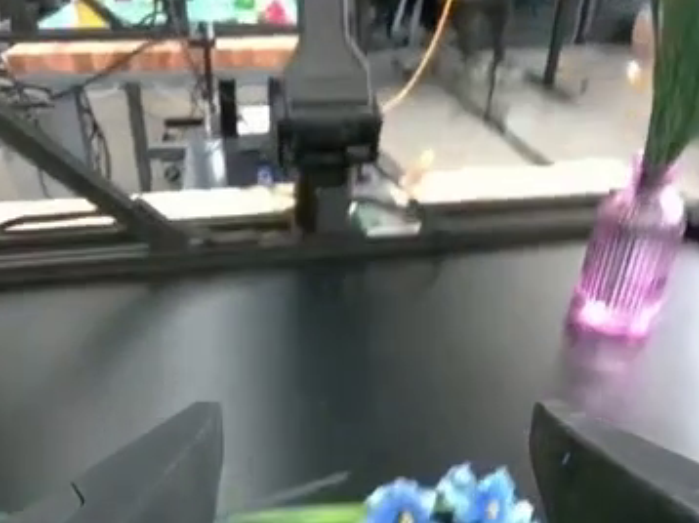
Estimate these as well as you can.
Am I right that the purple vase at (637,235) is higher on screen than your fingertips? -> yes
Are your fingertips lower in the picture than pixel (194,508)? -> no
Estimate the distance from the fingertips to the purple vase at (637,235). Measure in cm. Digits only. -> 40.1
